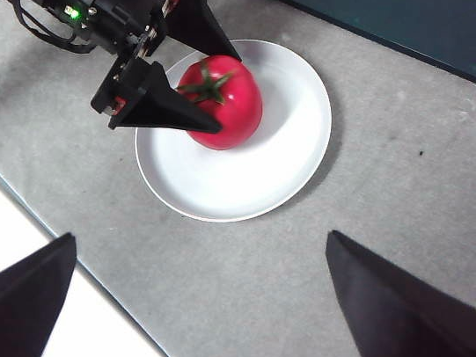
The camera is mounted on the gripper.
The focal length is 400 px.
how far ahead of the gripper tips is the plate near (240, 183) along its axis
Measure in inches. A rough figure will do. 9 inches or so.
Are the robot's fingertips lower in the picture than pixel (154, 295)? No.
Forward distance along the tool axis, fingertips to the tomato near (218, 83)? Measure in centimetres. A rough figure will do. 21 centimetres along the approach axis.
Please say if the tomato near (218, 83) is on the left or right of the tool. Right, as far as I can tell.
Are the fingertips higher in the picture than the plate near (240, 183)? No.
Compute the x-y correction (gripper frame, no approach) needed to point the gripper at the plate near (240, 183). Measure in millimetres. It's 35 millimetres to the right and 86 millimetres down.
